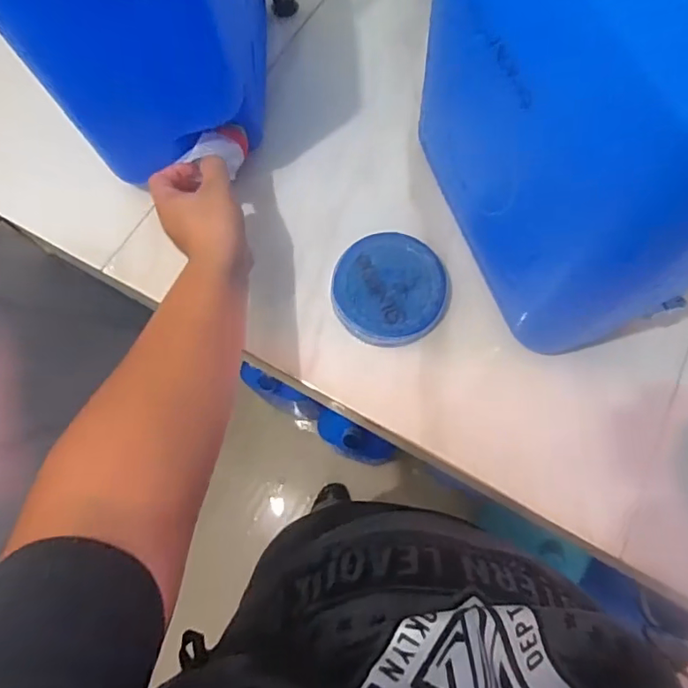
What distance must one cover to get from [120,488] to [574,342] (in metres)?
0.399

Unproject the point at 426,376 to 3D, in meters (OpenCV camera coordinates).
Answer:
(0.086, 0.032, 0.533)

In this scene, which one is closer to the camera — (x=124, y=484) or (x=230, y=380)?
(x=124, y=484)

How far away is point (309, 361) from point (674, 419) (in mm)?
374

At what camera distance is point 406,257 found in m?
0.542

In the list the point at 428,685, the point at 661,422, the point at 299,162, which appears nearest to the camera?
the point at 428,685

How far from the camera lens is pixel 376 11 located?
2.166ft

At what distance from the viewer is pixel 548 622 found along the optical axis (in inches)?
12.76

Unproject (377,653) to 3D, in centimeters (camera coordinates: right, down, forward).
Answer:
(2.0, 17.1, 30.7)

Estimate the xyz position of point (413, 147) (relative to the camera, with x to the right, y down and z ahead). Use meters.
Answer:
(0.085, -0.239, 0.601)

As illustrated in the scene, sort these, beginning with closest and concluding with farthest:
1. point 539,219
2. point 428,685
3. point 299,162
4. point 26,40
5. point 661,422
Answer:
point 428,685 < point 539,219 < point 26,40 < point 661,422 < point 299,162

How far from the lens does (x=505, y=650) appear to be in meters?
0.305

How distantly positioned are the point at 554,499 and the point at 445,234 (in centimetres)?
29.6

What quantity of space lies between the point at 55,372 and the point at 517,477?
27.45 inches

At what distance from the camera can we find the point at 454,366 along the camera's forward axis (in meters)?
0.535

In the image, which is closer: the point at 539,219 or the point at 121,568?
the point at 121,568

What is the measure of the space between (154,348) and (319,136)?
0.354m

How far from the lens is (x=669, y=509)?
49.2 cm

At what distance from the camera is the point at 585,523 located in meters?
0.494

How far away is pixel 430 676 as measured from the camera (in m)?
0.284

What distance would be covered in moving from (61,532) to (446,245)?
0.427 m

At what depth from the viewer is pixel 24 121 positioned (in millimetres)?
1005

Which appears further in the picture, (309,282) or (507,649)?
(309,282)
